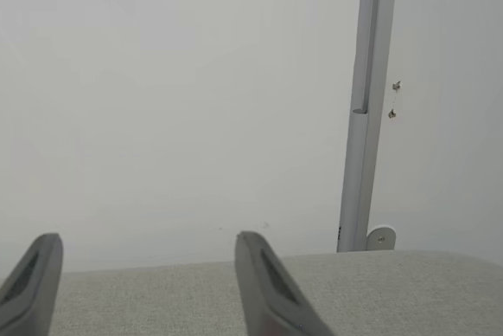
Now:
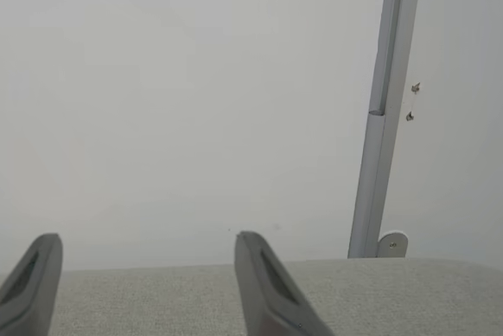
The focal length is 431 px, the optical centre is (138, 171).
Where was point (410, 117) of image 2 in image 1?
[392, 114]
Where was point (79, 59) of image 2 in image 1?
[69, 67]
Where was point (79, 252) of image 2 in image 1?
[76, 252]
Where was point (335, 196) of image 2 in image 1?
[322, 192]
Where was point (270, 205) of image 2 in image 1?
[260, 204]
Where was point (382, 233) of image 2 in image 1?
[370, 228]
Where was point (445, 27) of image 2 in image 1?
[423, 26]
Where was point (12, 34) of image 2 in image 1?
[4, 44]
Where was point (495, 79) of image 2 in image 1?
[474, 75]
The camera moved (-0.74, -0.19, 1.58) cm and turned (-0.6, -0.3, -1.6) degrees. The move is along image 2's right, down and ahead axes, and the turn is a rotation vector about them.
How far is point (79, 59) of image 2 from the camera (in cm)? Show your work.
Match in image 1: (69, 67)
Lens distortion: small
Without the rotation = (69, 67) rotated by (0.6, 0.3, 1.6) degrees = (74, 60)
Parallax in x = 74 - 79 = -5 px, too small to triangulate
Depth by eye ≈ 50.5 cm
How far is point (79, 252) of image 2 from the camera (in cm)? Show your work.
Match in image 1: (76, 252)
Lens distortion: small
Without the rotation = (76, 252) rotated by (0.6, 0.3, 1.6) degrees = (76, 246)
Parallax in y = 246 - 252 = -6 px, too small to triangulate
Depth by eye ≈ 60.9 cm
